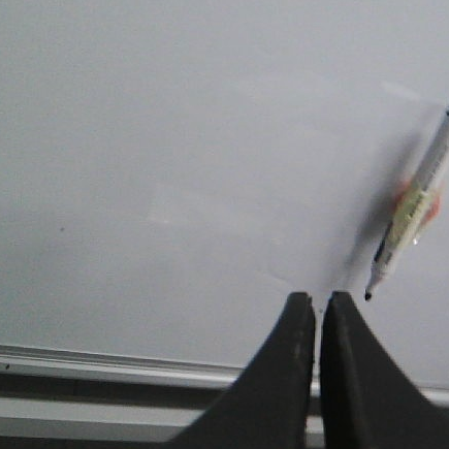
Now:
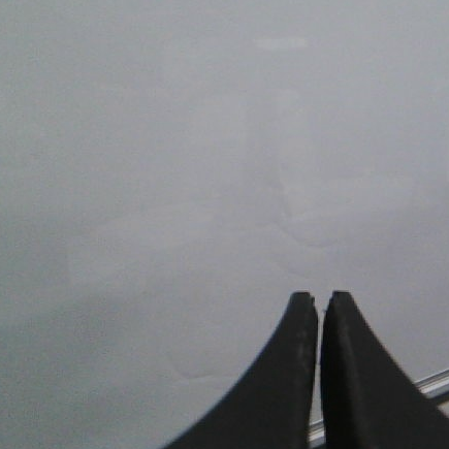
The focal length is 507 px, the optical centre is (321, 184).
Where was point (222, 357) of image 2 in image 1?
[299, 270]
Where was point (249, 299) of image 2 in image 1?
[340, 230]
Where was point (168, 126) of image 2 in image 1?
[356, 63]
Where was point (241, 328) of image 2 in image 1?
[323, 252]
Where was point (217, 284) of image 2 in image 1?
[326, 204]
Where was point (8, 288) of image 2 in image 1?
[202, 131]
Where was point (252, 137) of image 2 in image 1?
[403, 98]
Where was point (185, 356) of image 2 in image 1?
[276, 253]
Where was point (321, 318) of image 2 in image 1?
moved
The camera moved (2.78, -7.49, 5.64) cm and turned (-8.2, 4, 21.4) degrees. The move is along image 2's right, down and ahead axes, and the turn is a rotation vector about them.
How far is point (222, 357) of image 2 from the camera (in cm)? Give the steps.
Same point in image 1: (299, 270)
Lens distortion: small
Without the rotation = (299, 270) rotated by (8.2, -4, -21.4) degrees = (284, 207)
Parallax in y = 207 - 357 = -150 px
Pixels from centre = 207 - 184 = 23 px
Depth = (focal length · move down - pixels from centre · move ahead) / parallax = (507 · (-7.49) - 23 · 5.64) / (-150) = (-3797.43 - 129.72) / (-150) = -3927.15 / (-150) = 26.2 cm
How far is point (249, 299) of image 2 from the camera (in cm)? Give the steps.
Same point in image 1: (340, 230)
Lens distortion: small
Without the rotation = (340, 230) rotated by (8.2, -4, -21.4) degrees = (307, 155)
Parallax in y = 155 - 299 = -144 px
Pixels from centre = 155 - 184 = -29 px
Depth = (focal length · move down - pixels from centre · move ahead) / parallax = (507 · (-7.49) - (-29) · 5.64) / (-144) = (-3797.43 - (-163.56)) / (-144) = -3633.87 / (-144) = 25.2 cm
